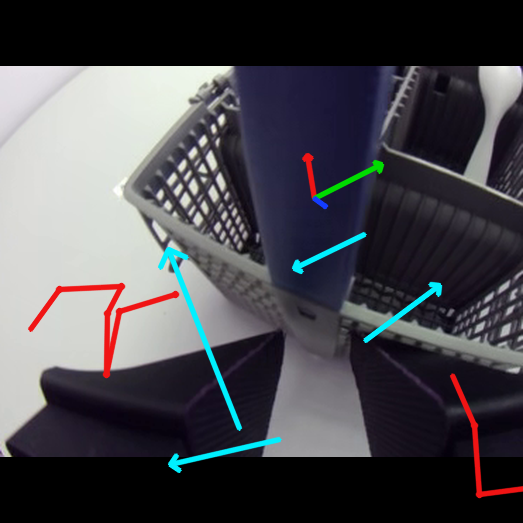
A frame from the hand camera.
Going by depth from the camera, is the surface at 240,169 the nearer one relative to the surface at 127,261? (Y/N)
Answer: Y.
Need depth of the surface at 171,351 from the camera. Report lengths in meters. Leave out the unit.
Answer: 0.199
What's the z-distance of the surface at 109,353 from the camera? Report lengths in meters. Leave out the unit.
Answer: 0.206
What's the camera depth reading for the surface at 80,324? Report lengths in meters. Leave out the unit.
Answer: 0.220
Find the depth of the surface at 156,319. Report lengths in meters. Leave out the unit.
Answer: 0.210
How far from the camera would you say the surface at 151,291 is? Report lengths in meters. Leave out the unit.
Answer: 0.220
